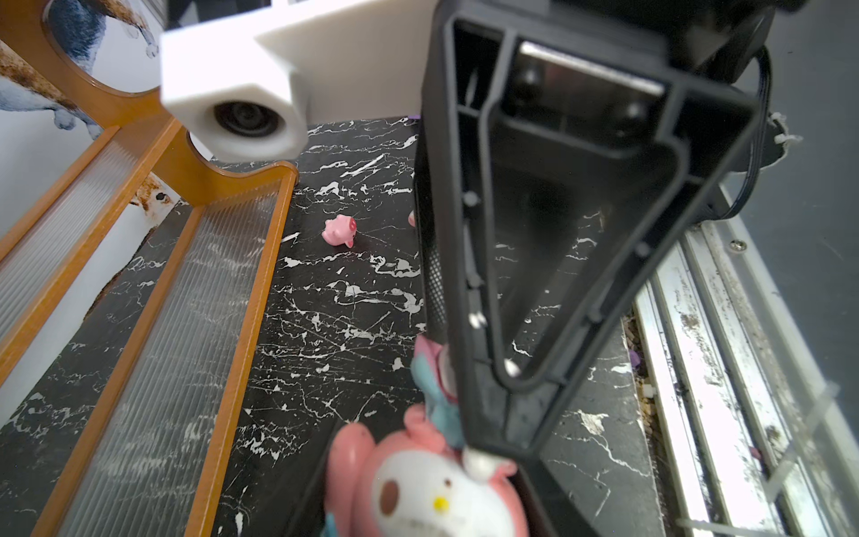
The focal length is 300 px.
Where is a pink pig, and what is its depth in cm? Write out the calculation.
Location: (340, 229)
Edges: (336, 246), (342, 215)
Apparent size = √((342 − 336)² + (246 − 215)²) = 32 px
Physical size ≈ 3.7 cm
Depth = focal length × physical size ÷ apparent size = 300 × 3.7 ÷ 32 = 34.7 cm
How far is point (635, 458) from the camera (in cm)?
19.5
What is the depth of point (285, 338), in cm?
32.6
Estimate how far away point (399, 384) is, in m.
0.26
